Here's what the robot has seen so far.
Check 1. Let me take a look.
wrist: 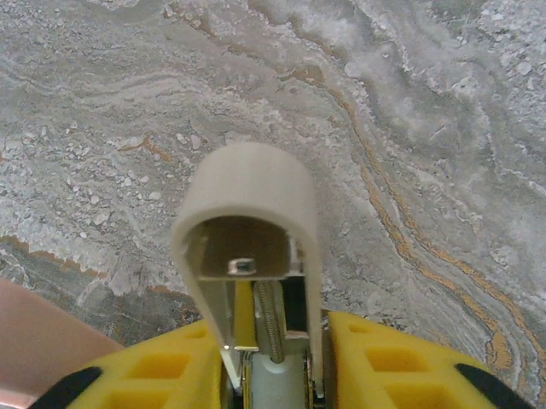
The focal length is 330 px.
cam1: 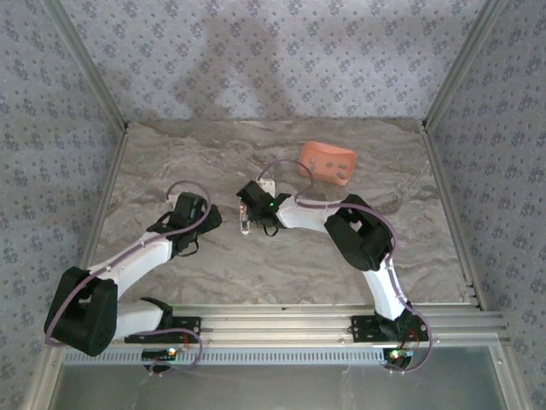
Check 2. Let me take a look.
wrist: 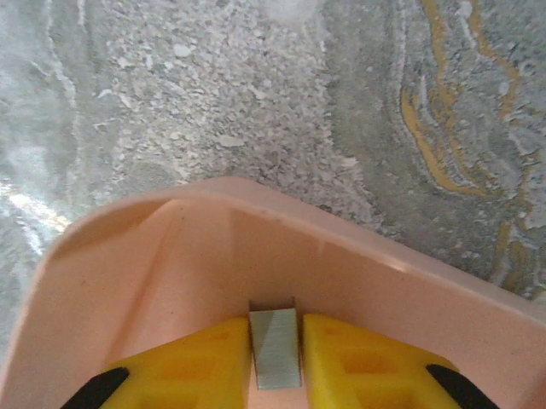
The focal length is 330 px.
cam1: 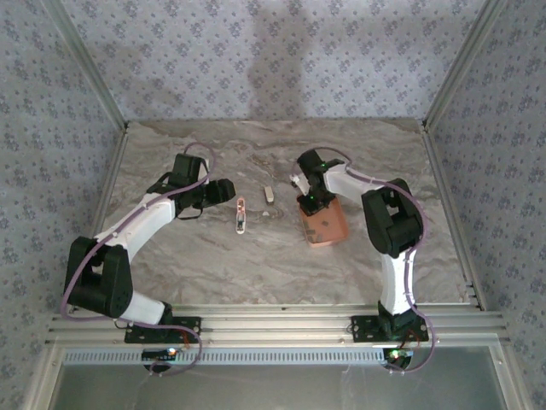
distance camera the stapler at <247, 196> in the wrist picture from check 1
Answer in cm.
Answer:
It's roughly 4.5 centimeters from the lens.
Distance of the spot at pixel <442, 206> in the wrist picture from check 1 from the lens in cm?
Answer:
Approximately 10.0 centimeters.
